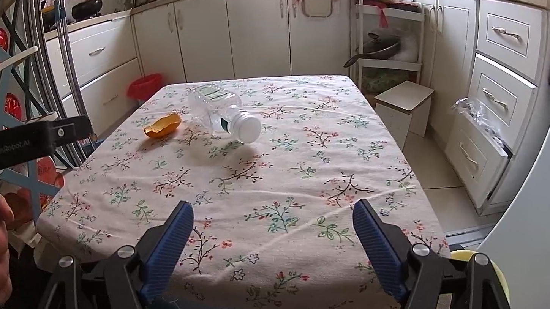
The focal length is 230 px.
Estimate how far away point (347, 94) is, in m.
0.45
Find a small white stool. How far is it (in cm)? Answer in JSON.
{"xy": [402, 106], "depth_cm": 77.8}
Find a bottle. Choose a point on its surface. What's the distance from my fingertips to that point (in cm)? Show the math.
Where the fingertips would meet: at (275, 207), depth ~ 12.9 cm
Bottle: at (217, 106), depth ~ 32.2 cm
Ahead = object depth - fingertip depth = 32.2 - 12.9 = 19.3 cm
Right of the fingertips ~ -8.1 cm
Down from the fingertips ~ -8.7 cm
Straight-line distance = sqrt(ahead**2 + right**2 + down**2) = sqrt(19.3**2 + (-8.1)**2 + (-8.7)**2) = 22.7 cm
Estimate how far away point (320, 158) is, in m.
0.29
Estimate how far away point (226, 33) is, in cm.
132.4
